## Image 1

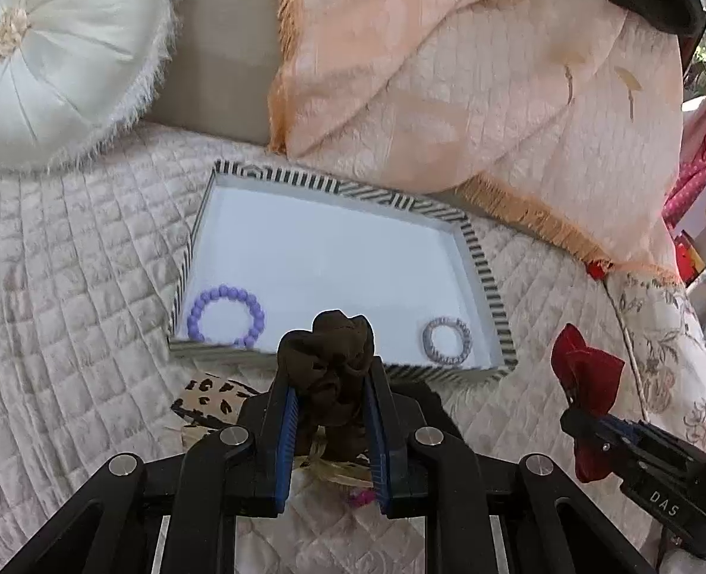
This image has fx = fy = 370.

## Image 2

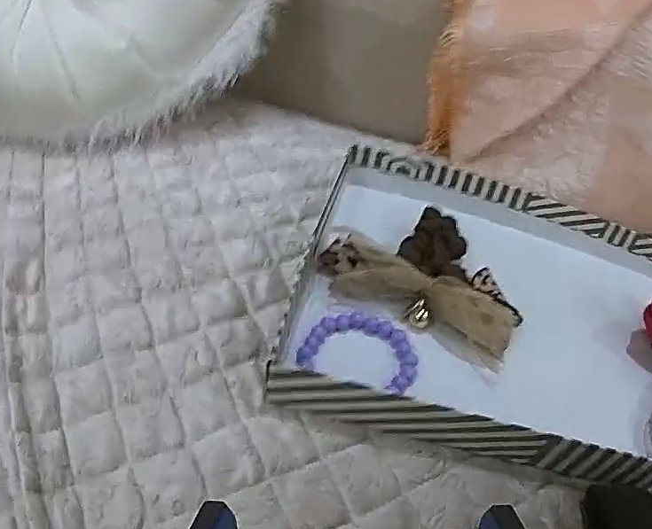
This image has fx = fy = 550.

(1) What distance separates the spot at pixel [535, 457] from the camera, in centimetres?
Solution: about 26.1 cm
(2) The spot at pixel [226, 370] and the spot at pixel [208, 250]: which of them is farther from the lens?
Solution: the spot at pixel [208, 250]
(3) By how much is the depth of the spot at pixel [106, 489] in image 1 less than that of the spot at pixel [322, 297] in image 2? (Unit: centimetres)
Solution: 28.8 cm
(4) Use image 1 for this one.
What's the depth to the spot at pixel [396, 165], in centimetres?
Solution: about 48.2 cm
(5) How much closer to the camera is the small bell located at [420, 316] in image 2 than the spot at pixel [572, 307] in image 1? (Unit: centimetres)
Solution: 17.9 cm
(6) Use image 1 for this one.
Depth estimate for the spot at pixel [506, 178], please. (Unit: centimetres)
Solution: about 48.6 cm
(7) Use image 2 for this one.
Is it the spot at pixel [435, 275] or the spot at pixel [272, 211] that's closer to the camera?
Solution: the spot at pixel [435, 275]
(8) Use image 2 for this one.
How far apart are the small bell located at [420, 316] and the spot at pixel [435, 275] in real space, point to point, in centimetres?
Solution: about 4.1 cm
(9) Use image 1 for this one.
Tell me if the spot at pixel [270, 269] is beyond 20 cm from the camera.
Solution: yes
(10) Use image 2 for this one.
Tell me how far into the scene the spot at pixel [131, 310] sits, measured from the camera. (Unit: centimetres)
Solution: about 31.8 cm
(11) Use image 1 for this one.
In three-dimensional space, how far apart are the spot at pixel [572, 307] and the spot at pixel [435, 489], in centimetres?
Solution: about 55.3 cm
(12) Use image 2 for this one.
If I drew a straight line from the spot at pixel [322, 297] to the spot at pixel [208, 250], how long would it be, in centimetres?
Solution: about 8.9 cm
